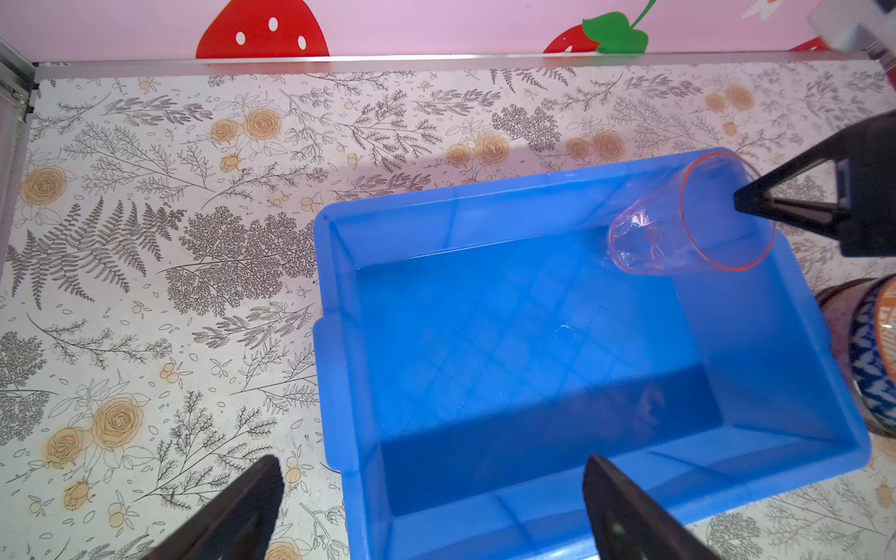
State the distance between the gripper fingertips and the blue plastic bin at [533, 339]. Give it in centimeters. A rough figure will do. Number only. Answer: 24
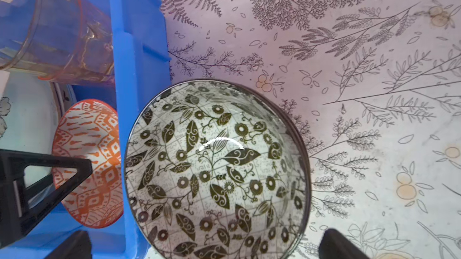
State the distance between the gripper fingertips and the pale green plate at [25, 114]. Give it in centimeters. A rough figure will do. Number only. Answer: 35
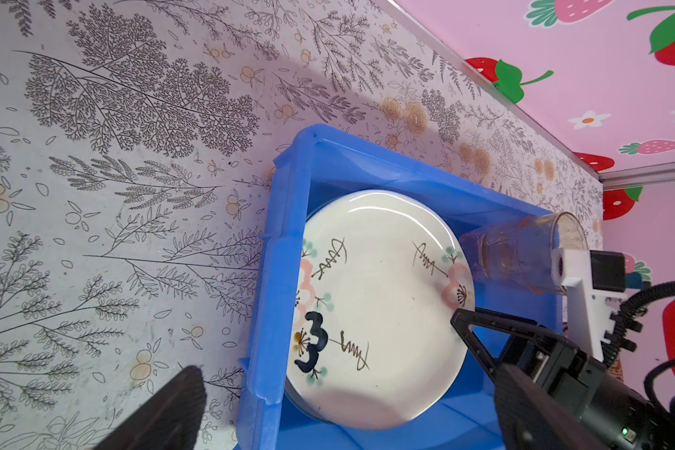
State the distance between the gripper fingertips and the blue plastic bin at [277, 297]. Give it in centimeters. A rough figure will do. Number only. Answer: 11
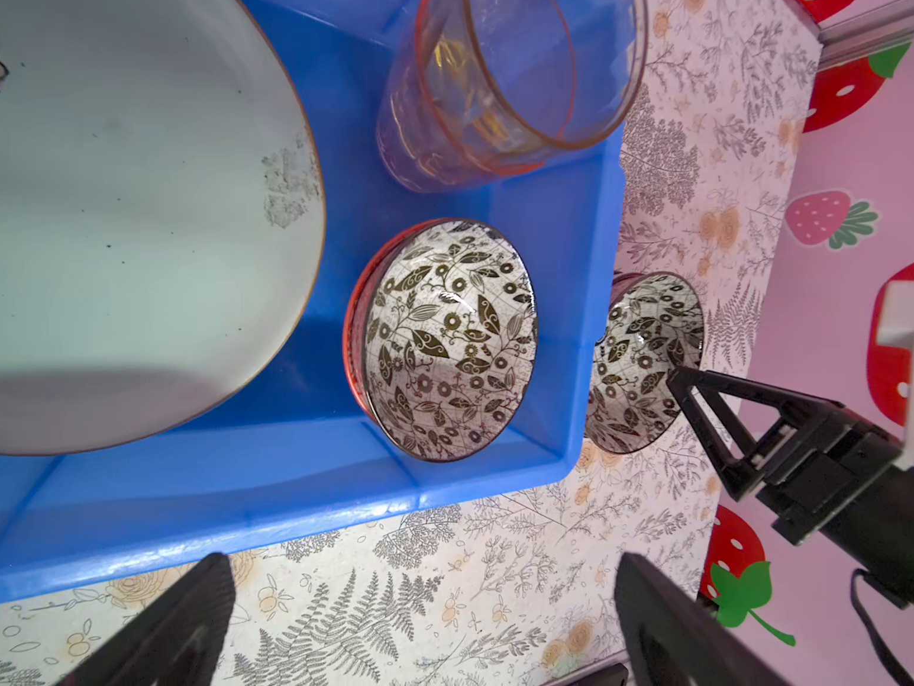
State the distance between the gripper fingertips and the pale green plate at [90, 253]. Give it in centimeters. A rough figure will do. Number only. Answer: 18
